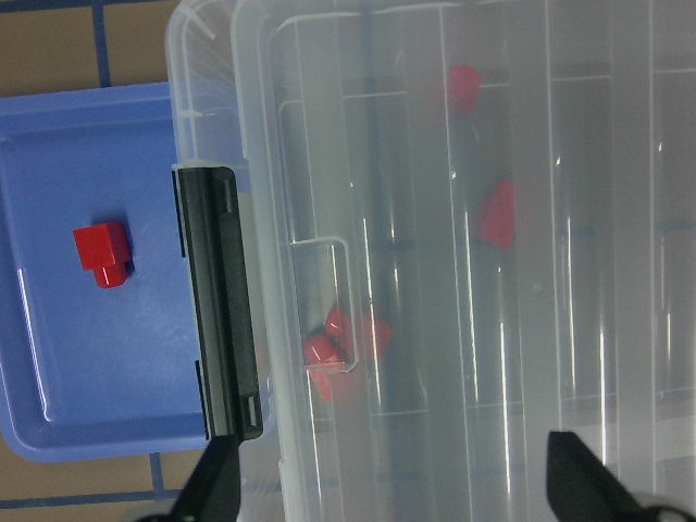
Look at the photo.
depth of pixel (176, 91) ... 28.7 centimeters
distance camera to pixel (168, 218) ... 45.9 centimeters
distance camera to pixel (9, 332) ... 45.4 centimeters
direct distance pixel (176, 91)–pixel (19, 440) ... 37.4 centimeters
depth reading for pixel (24, 91) ... 44.4 centimeters
nearer to lens (pixel (19, 440) / pixel (182, 148)) ... Pixel (182, 148)
